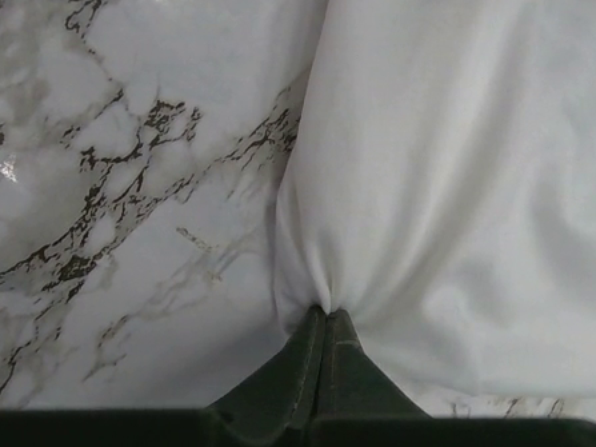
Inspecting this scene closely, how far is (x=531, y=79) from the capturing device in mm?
138

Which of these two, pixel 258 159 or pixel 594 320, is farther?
pixel 594 320

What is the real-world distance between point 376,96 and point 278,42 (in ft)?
0.093

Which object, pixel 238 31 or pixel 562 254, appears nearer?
pixel 238 31

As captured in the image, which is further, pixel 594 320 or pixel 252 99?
pixel 594 320

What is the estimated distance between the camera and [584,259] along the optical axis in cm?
15.3

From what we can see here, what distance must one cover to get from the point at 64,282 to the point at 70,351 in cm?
1.8

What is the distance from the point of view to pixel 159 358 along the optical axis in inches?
5.53

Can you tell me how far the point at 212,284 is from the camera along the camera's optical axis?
14.1 centimetres

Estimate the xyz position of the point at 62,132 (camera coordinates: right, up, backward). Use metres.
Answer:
(-0.052, 0.020, -0.122)

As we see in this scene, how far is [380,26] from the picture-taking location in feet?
0.426

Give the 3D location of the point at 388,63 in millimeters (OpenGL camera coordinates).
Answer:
(23, 40, -132)

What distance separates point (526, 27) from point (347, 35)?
0.164ft

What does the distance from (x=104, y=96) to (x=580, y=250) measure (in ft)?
0.450

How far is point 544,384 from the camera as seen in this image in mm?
161

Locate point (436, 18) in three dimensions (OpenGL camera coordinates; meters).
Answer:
(0.035, 0.052, -0.132)

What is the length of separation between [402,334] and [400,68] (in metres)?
0.073

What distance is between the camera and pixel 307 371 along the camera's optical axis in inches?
3.76

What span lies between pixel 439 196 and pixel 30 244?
0.331 ft

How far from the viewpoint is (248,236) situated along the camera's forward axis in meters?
0.142

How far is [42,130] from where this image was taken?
121mm
